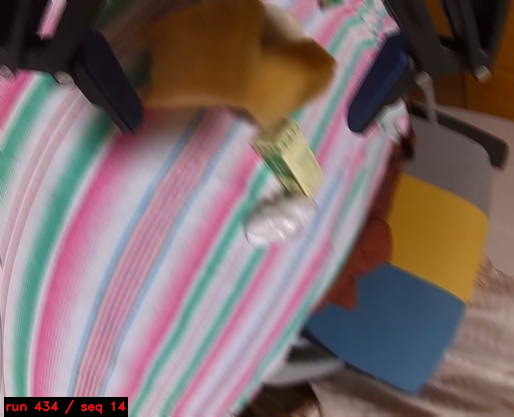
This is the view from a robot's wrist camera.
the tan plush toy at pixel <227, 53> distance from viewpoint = 9.7 cm
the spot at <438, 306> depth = 63.5 cm
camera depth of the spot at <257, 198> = 22.4 cm
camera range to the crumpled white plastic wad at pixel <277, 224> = 20.6 cm
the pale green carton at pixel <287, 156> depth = 19.4 cm
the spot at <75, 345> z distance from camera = 13.3 cm
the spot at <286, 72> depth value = 11.7 cm
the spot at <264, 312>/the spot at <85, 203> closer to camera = the spot at <85, 203>
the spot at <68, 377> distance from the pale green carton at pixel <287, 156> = 27.9 cm
